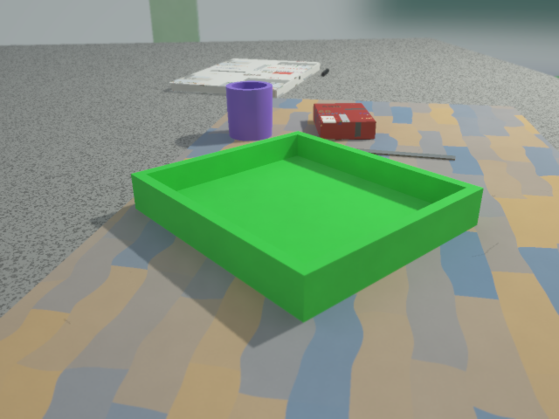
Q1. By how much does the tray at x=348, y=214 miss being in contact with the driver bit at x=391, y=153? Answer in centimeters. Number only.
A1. 3.6

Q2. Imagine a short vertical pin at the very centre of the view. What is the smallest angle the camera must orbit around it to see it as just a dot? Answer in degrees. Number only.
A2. 65

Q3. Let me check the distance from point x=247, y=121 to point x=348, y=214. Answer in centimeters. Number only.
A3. 15.5

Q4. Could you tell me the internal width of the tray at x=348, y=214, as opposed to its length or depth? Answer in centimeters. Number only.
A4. 10.9

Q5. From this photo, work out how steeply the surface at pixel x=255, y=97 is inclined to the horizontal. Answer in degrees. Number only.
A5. 90

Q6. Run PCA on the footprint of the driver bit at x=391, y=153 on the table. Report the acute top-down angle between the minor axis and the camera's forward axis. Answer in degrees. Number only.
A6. 15

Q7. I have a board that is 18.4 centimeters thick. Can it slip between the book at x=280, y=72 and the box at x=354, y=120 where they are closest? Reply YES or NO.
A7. NO

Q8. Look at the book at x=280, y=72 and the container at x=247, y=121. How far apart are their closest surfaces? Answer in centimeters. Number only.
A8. 11.8

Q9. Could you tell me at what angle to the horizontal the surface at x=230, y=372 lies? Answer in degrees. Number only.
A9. 0

